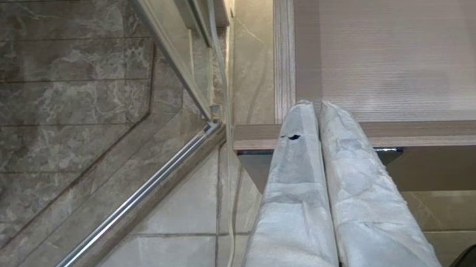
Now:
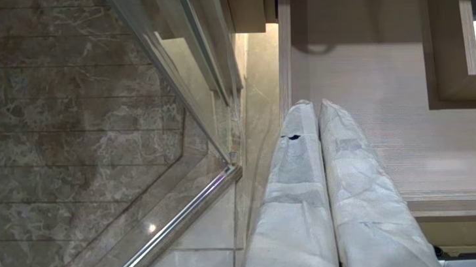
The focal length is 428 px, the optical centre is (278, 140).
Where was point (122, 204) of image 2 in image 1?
[69, 174]
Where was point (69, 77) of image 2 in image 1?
[8, 15]
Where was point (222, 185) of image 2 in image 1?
[201, 149]
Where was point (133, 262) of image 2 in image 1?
[78, 251]
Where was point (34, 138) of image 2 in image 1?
out of view
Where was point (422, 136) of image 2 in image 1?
out of view
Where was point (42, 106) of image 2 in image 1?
out of view
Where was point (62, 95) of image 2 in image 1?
out of view
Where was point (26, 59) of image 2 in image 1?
out of view
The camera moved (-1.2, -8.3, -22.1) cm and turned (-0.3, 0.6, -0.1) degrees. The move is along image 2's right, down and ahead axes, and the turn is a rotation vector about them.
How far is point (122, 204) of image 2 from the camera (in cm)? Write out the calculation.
In image 1: (69, 174)
Lens distortion: small
Without the rotation = (69, 174) rotated by (0.3, -0.6, 0.1) degrees = (63, 172)
Shift in x = 63 − 122 = -59 px
Pixels from centre = 63 − 278 = -215 px
Depth = (focal length × move right − pixels from centre × move ahead) / shift = (428 × (-1.2) − (-215) × (-22.1)) / (-59) = (-513.6 − 4751.5) / (-59) = -5265.1 / (-59) = 89.2 cm
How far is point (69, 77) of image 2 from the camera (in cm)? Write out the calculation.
In image 1: (8, 15)
Lens distortion: small
Without the rotation = (8, 15) rotated by (0.3, -0.6, 0.1) degrees = (1, 11)
Shift in x = 1 − 69 = -68 px
Pixels from centre = 1 − 278 = -277 px
Depth = (focal length × move right − pixels from centre × move ahead) / shift = (428 × (-1.2) − (-277) × (-22.1)) / (-68) = (-513.6 − 6121.7) / (-68) = -6635.3 / (-68) = 97.6 cm
